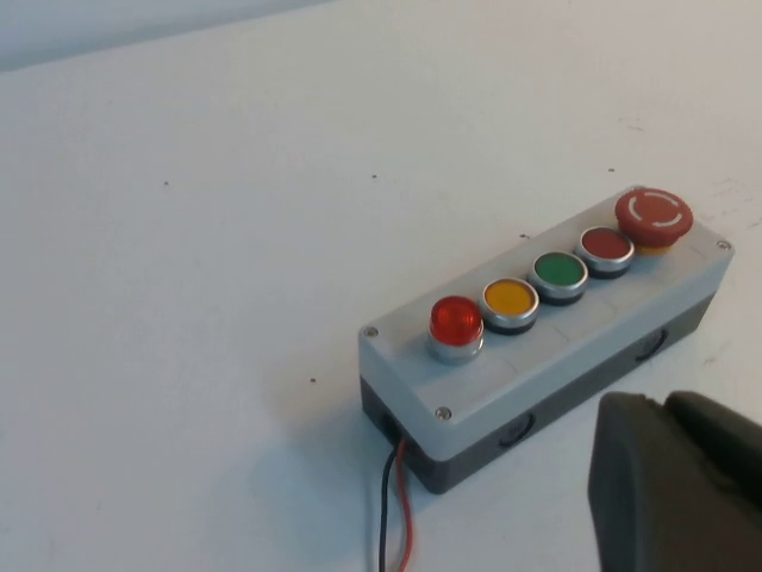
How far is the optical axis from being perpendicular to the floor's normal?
About 47 degrees
